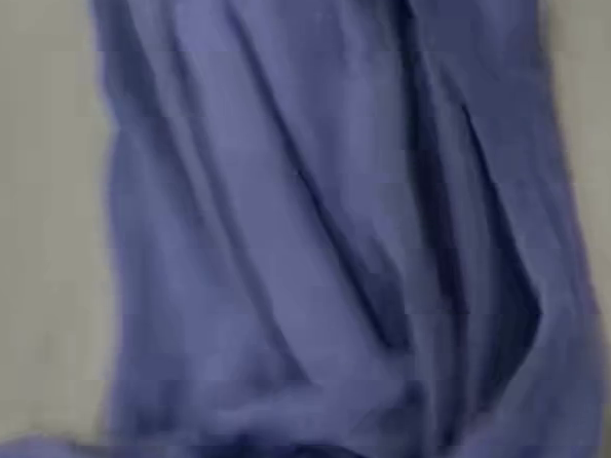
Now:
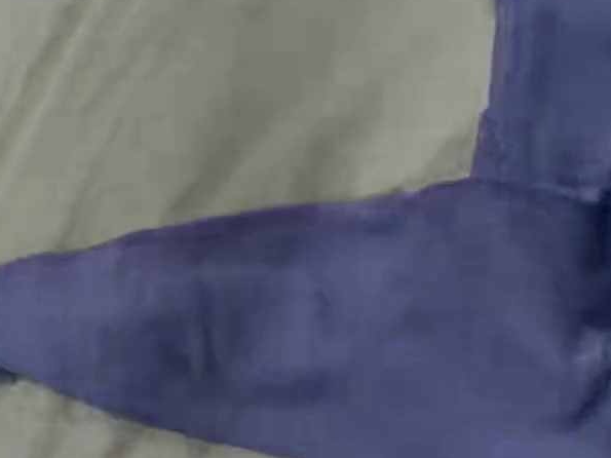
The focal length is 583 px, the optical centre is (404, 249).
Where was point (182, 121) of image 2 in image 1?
out of view
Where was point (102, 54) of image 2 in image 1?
out of view
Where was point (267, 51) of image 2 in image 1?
out of view
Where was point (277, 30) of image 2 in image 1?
out of view
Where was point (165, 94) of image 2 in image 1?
out of view
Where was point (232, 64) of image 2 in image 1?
out of view
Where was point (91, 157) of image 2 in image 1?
out of view
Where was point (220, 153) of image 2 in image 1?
out of view
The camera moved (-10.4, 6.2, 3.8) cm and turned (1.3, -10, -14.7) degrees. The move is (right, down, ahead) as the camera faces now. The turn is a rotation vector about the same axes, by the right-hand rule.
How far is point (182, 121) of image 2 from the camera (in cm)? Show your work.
Same point in image 1: out of view, so can't triangulate
Depth by eye ≈ 26.0 cm
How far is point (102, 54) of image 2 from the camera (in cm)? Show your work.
Same point in image 1: out of view, so can't triangulate
Depth by eye ≈ 31.5 cm
